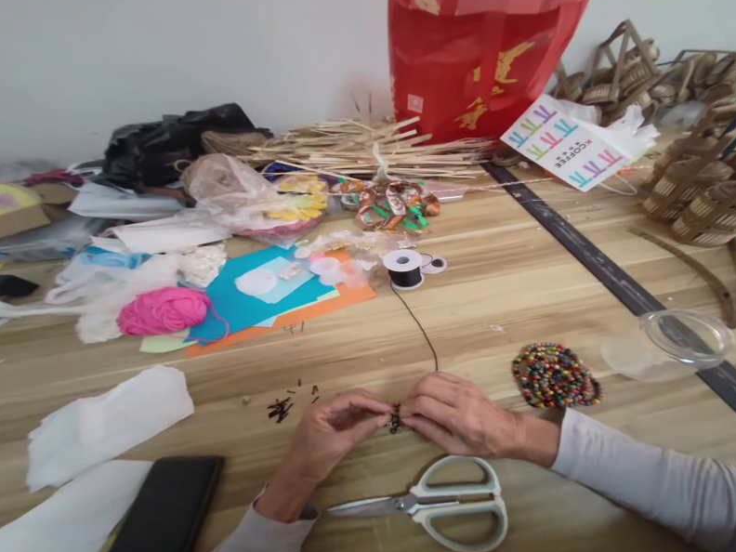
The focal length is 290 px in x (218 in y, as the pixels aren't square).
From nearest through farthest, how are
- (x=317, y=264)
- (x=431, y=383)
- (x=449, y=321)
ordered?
(x=431, y=383) < (x=449, y=321) < (x=317, y=264)

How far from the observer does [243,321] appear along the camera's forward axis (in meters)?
0.497

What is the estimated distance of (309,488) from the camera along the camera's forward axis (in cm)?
26.6

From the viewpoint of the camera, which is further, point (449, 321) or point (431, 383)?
point (449, 321)

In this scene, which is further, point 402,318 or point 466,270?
point 466,270

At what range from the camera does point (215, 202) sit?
590 mm

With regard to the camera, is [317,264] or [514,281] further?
[317,264]

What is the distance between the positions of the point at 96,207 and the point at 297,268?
16.14 inches

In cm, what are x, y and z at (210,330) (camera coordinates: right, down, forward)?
(-24.1, 11.6, 49.7)

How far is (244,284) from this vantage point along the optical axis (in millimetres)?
552

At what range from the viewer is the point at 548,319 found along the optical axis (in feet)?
1.244

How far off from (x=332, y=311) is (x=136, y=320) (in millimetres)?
277

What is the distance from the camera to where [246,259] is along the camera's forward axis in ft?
2.022

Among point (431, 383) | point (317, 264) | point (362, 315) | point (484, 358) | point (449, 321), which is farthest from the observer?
point (317, 264)

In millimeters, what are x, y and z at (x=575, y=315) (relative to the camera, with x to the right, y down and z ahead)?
(304, 77, 375)

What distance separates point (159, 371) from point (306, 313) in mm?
218

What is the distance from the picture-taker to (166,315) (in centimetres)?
47.6

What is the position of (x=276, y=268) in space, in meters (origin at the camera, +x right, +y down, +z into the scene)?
(-0.162, -0.015, 0.564)

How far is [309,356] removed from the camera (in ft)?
1.390

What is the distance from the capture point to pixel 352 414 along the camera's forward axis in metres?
0.330

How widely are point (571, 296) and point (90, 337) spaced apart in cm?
76.4

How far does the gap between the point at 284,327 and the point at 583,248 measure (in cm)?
54.2

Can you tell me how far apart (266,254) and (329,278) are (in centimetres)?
17.9
